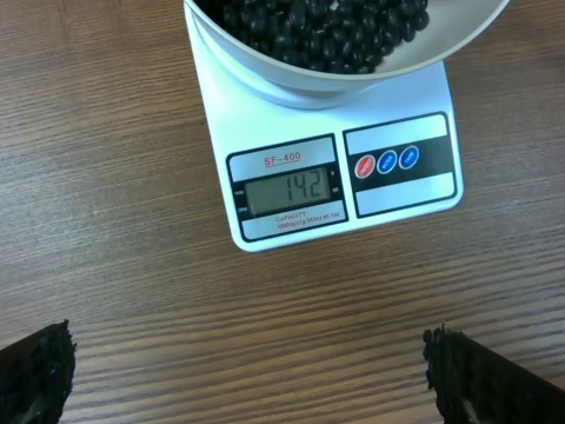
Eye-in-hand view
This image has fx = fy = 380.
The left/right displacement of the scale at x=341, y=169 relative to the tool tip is 5.1 cm to the right.
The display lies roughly 15.1 cm from the fingertips.
